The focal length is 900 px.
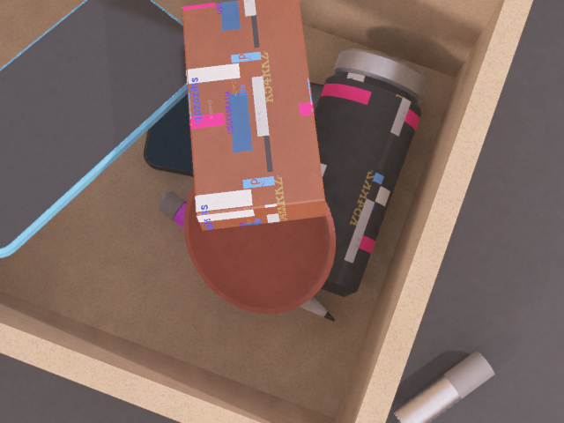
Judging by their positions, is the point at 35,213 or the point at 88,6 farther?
the point at 88,6

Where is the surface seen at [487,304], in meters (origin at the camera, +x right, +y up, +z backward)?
(0.132, -0.060, -0.578)

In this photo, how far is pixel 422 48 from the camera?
563 millimetres

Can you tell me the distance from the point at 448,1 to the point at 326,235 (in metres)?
0.14

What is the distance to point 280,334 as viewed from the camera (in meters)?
0.58

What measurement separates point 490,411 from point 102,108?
306mm

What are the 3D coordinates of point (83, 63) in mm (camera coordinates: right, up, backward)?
(-104, 77, -470)

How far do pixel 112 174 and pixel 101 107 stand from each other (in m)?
0.14

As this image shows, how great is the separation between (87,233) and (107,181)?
37 millimetres

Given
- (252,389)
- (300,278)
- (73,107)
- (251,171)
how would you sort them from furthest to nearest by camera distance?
(252,389) → (300,278) → (73,107) → (251,171)

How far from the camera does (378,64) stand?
52.5 cm

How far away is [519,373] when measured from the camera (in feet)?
1.87

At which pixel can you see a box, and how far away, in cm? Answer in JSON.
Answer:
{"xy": [251, 114], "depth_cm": 44.0}

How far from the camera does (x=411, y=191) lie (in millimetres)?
586

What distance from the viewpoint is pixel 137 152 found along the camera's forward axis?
595 millimetres

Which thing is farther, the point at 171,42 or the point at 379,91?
the point at 379,91

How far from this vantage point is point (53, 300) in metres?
0.58

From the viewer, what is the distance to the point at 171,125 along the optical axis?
0.59 m
